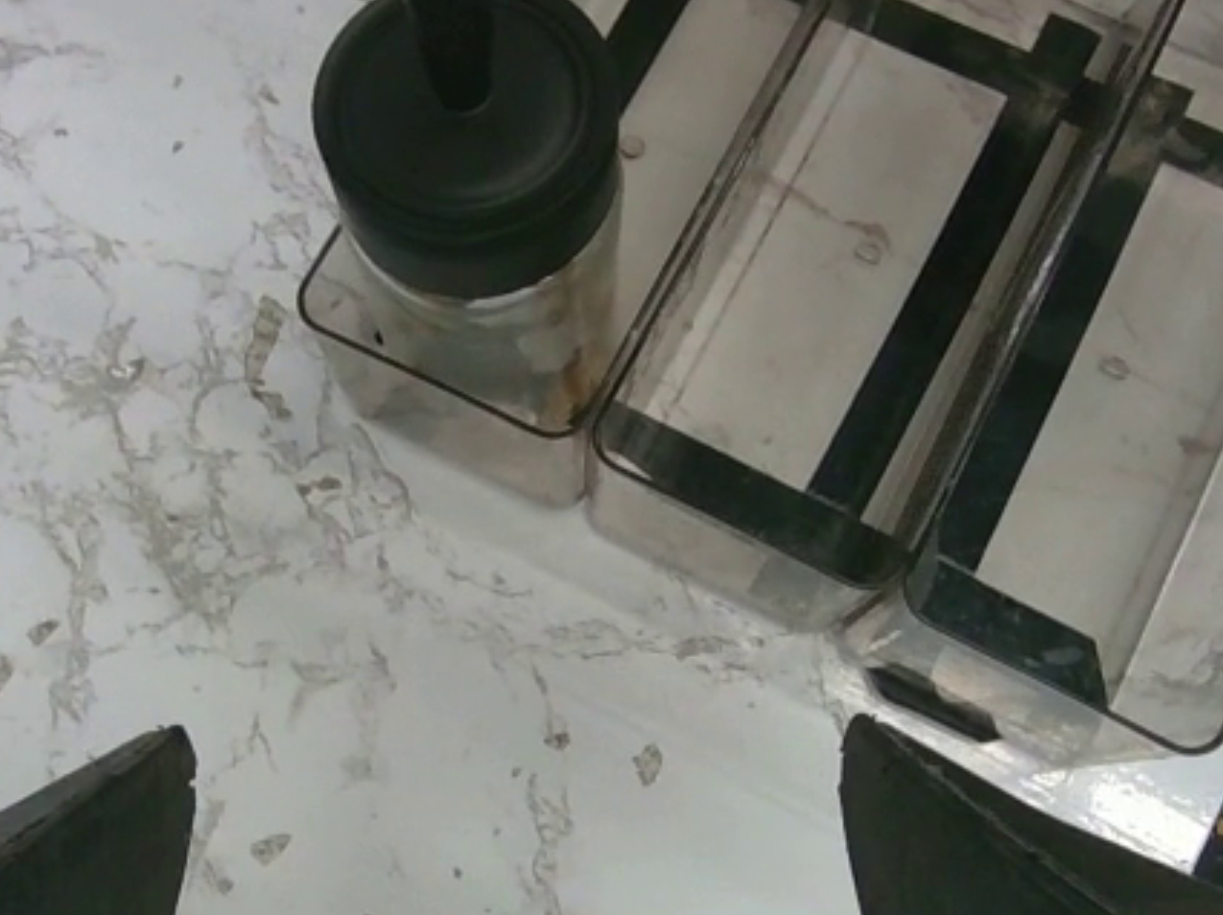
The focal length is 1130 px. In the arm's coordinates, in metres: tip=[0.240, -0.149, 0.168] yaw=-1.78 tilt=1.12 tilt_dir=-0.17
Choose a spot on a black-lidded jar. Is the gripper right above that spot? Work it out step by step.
Black-lidded jar: at (467, 90)
Spot straight below the gripper: (562, 821)
Gap right in the picture ≈ -0.011 m
Gap up in the picture ≈ 0.130 m
Picture right, in the arm's axes = (cos(yaw), sin(yaw)) = (cos(-1.78), sin(-1.78)) = (-0.208, -0.978)
Picture up, in the arm's axes = (-sin(yaw), cos(yaw)) = (0.978, -0.208)
Move = gap right × picture right + gap up × picture up = -0.011 × (-0.208, -0.978) + 0.130 × (0.978, -0.208) = (0.129, -0.016) m
New position = tip + move = (0.240, -0.149) + (0.129, -0.016) = (0.369, -0.165) m
Distance to move = √(0.129² + (-0.016)²) = 0.130 m
Lined up (within 0.02 m)? 0.130 ≥ 0.02, so no
